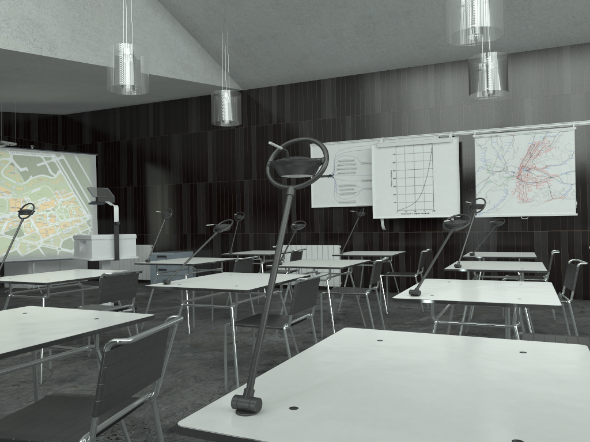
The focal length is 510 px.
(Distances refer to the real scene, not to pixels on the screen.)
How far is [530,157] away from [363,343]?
5.94 metres

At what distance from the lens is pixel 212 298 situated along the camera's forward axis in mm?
5358

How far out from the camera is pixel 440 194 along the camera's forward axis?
22.7 feet

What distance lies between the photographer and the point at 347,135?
7.71 metres

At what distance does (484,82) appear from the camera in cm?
485

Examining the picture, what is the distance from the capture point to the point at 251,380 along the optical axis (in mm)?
947

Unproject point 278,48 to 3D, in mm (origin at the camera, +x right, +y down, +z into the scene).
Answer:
(-242, -2460, 7283)

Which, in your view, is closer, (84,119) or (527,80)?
(527,80)

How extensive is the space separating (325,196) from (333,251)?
84 centimetres

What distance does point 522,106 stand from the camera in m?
6.75

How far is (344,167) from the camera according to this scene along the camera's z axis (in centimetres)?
767

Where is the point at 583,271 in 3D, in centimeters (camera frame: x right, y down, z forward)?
(363, 63, 643)

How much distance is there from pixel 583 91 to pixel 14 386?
6.87 metres

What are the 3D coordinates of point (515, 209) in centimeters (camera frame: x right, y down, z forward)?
(288, -15, 668)

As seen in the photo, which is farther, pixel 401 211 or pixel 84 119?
pixel 84 119

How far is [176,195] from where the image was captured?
29.3 feet

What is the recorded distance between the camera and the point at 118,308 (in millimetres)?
3671

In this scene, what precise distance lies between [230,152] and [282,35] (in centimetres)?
225

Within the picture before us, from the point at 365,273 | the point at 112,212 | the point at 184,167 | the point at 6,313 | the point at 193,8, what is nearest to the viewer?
the point at 6,313

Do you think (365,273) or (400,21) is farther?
(365,273)

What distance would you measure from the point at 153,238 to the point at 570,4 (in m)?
7.14

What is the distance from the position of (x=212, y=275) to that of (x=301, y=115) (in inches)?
196

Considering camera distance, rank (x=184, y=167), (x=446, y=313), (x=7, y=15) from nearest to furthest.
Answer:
(x=7, y=15), (x=446, y=313), (x=184, y=167)
